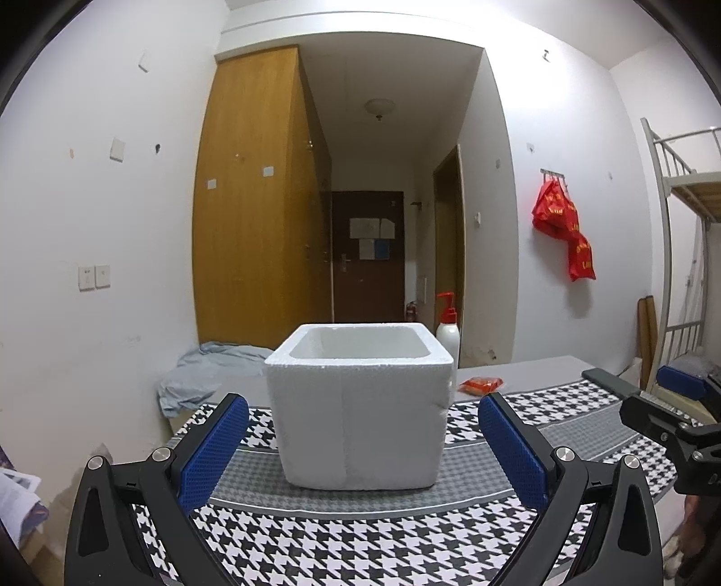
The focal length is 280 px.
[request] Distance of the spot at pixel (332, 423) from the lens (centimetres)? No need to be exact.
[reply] 25 centimetres
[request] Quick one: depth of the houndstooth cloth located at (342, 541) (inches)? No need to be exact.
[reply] 8 inches
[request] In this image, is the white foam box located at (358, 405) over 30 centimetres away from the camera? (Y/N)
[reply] N
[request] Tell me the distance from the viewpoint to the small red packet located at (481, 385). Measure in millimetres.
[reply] 490 millimetres
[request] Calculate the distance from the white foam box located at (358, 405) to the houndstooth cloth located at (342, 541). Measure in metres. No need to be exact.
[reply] 0.14 metres
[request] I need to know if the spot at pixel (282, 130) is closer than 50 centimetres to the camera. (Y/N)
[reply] N
